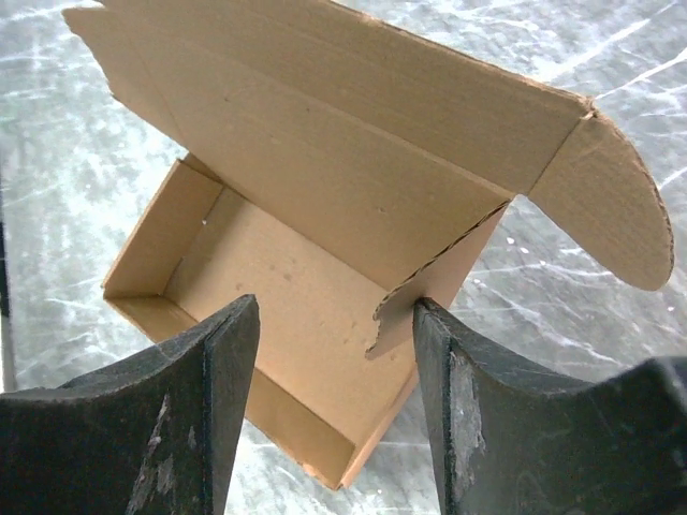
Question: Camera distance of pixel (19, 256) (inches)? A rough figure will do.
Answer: ~13 inches.

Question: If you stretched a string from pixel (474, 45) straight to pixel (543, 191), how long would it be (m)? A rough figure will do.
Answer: ~0.27 metres.

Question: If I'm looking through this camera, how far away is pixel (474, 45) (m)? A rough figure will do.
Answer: ~0.33 metres.

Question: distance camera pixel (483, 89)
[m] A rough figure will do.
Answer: ~0.10 metres.

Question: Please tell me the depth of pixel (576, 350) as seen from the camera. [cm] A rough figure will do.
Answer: ~25 centimetres.

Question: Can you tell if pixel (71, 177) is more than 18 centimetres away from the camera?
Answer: Yes.

